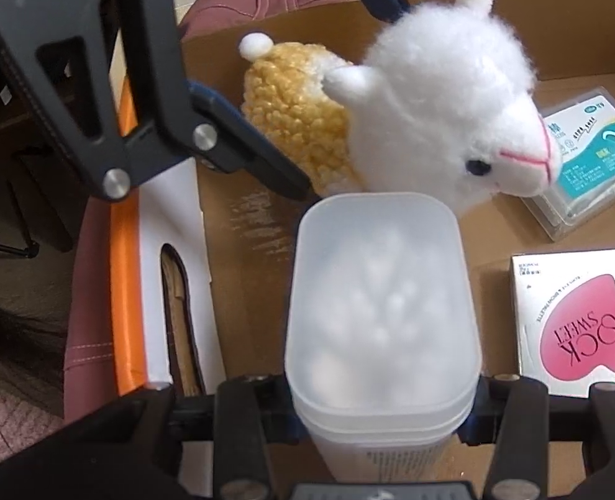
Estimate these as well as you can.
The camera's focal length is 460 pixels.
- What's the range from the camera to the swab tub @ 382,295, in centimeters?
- 9.8cm
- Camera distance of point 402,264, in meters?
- 0.103m
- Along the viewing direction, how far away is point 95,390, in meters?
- 0.190m
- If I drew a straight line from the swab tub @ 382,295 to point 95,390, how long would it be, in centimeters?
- 15.7cm
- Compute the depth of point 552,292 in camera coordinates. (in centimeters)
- 16.4cm
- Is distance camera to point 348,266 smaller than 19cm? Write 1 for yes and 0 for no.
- 1
